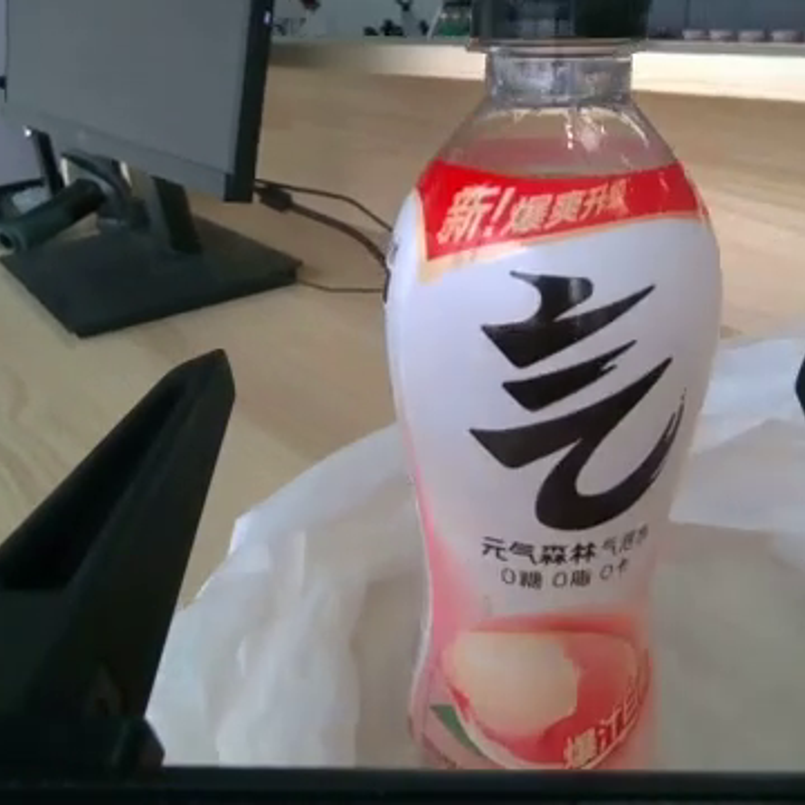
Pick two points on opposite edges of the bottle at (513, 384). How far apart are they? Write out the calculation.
True span: about 5.6 cm
Endpoints: (394, 384), (705, 384)
Span in the image = 705 - 394 = 311 px
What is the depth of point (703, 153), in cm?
44.1
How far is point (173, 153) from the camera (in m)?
0.436
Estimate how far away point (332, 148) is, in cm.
67.1
